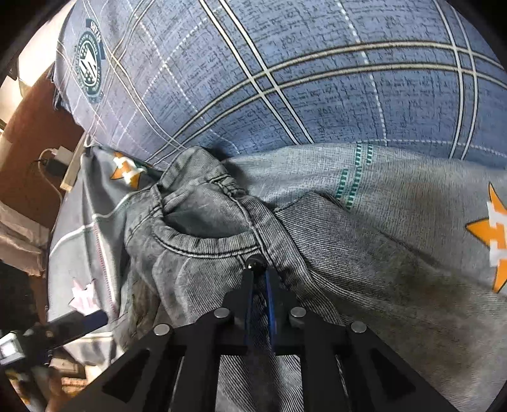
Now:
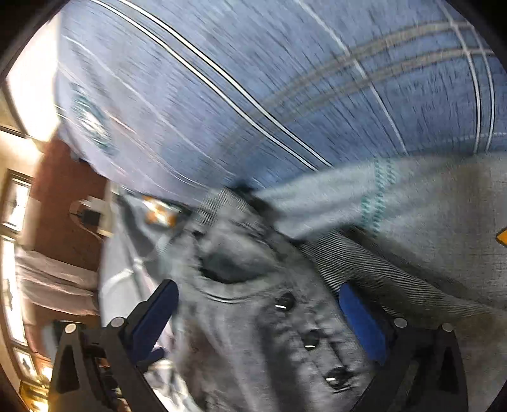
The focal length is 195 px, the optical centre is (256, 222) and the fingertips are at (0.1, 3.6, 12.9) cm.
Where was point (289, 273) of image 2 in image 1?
[260, 234]
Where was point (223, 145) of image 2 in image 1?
[215, 99]
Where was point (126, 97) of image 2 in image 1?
[137, 39]
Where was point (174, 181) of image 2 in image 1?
[151, 135]
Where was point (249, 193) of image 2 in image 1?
[222, 158]
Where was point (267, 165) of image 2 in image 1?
[251, 127]
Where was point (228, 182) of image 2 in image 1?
[205, 140]
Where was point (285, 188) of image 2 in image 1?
[262, 155]
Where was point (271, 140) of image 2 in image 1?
[264, 102]
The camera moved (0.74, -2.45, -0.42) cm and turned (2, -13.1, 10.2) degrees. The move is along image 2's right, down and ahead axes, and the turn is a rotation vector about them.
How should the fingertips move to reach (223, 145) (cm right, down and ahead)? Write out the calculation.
Same point in image 1: (215, 99)
Lens distortion: too large to triangulate
Depth by eye ~ 13.0 cm
Right of the camera ~ -2.3 cm
Down from the camera ~ -5.4 cm
From the fingertips = (right, down, depth) - fingertips = (-2.3, -5.4, 13.0) - (0.1, 3.6, 12.9) = (-2.4, -9.0, 0.1) cm
Would closing now pinch that exact spot? no
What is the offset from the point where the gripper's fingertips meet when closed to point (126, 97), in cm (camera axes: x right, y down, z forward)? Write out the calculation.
Same point in image 1: (137, 39)
Lens distortion: too large to triangulate
Depth by eye ~ 11.2 cm
Right of the camera ~ -11.0 cm
Down from the camera ~ -10.6 cm
From the fingertips = (right, down, depth) - fingertips = (-11.0, -10.6, 11.2) - (0.1, 3.6, 12.9) = (-11.1, -14.2, -1.7) cm
Would closing now pinch that exact spot? no
